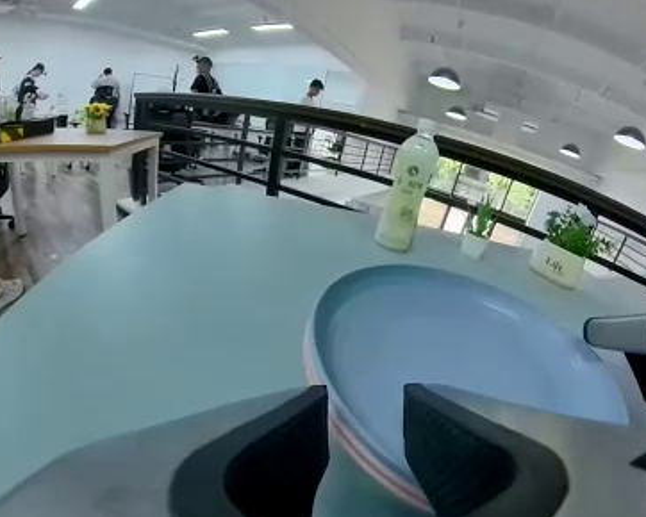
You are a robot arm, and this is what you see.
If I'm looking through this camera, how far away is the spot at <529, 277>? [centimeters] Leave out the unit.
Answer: 47.0
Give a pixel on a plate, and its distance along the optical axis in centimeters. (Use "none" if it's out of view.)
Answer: <482, 346>, 17.6 cm
